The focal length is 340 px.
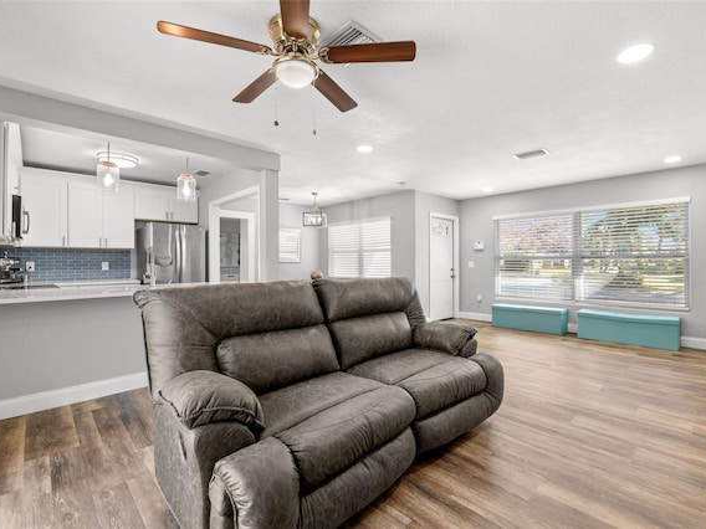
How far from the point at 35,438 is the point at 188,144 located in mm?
2682

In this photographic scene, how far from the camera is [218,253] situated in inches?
229

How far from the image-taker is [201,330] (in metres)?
1.83

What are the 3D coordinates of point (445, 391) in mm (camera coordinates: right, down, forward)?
(558, 766, 2054)

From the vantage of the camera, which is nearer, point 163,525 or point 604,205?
point 163,525

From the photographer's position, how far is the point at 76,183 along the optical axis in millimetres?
4831

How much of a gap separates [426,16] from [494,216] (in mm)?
5347

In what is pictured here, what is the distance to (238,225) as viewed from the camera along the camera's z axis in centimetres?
626

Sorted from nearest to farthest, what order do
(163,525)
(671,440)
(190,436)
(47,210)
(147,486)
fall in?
(190,436), (163,525), (147,486), (671,440), (47,210)

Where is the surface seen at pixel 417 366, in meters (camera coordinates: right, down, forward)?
(0.43, 0.69, 2.29)

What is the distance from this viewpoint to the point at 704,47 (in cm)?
205

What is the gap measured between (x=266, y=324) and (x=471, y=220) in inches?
232

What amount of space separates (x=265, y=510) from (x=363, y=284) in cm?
170

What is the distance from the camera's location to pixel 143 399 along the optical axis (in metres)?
3.07

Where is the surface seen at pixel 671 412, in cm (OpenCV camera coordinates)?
(252, 117, 266)

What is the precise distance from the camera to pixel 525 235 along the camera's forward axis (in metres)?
6.27

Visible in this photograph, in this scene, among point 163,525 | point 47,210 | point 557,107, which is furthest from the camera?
point 47,210

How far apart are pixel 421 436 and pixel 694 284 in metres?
5.05

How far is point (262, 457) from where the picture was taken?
1257 mm

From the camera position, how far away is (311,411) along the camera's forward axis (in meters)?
1.64

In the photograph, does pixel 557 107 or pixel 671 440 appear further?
pixel 557 107

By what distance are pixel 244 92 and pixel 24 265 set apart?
4.73 meters

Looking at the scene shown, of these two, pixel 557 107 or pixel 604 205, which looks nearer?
pixel 557 107
